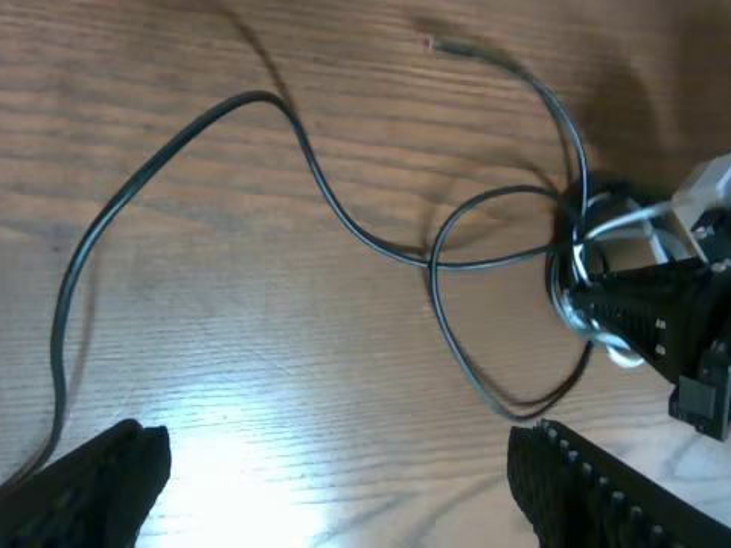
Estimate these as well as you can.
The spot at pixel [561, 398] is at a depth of 36.9 centimetres.
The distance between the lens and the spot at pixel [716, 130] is 38.4 centimetres.
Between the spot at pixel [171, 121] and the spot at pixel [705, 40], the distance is 37.6 centimetres.
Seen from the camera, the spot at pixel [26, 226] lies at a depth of 23.1 centimetres.
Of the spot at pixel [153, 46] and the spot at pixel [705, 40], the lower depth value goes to the spot at pixel [153, 46].
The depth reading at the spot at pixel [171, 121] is 24.8 centimetres.
